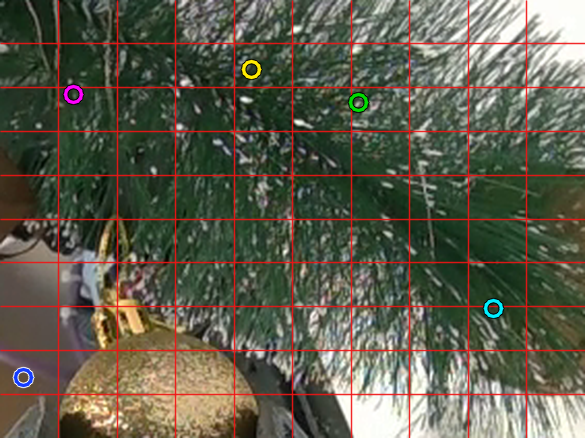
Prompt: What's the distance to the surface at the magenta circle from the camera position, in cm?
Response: 18.7

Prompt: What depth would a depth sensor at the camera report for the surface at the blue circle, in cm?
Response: 59.8

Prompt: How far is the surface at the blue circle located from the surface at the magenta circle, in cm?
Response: 46.4

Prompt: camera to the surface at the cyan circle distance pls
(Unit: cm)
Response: 22.7

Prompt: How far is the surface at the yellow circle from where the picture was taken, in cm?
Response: 20.1

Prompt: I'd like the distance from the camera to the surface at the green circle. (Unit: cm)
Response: 20.8

